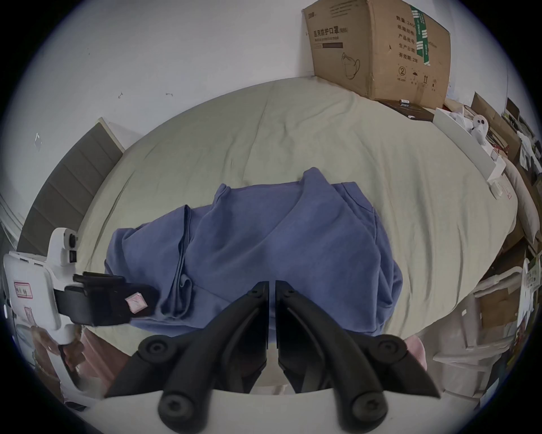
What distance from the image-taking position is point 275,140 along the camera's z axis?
0.306m

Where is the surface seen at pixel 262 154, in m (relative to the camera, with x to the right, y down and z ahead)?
(-0.015, -0.119, 0.287)

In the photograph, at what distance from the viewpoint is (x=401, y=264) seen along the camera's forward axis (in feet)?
0.445

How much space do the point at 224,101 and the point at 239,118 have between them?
13.68 inches

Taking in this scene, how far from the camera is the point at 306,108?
0.383 meters

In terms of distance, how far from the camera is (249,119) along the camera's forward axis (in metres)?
0.406

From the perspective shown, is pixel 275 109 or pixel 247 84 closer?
pixel 275 109

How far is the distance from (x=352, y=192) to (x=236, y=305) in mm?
178

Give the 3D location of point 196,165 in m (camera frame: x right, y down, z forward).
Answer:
(-0.168, -0.116, 0.323)

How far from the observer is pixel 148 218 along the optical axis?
0.266 m

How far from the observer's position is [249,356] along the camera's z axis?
0.197ft

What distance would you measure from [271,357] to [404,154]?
0.379 m

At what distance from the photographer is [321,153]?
257 mm

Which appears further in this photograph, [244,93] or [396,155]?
[244,93]

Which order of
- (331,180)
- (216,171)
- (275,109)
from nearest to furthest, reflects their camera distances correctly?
(331,180), (216,171), (275,109)

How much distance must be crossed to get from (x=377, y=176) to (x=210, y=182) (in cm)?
28.1

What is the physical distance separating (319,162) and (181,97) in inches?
41.69

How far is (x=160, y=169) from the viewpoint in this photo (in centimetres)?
36.7

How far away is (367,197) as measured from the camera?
0.628 feet

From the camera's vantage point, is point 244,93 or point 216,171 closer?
point 216,171

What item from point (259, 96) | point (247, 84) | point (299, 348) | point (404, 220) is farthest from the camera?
point (247, 84)

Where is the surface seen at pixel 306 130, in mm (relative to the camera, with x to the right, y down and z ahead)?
(77, -185, 308)

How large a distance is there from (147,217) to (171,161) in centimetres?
19.1
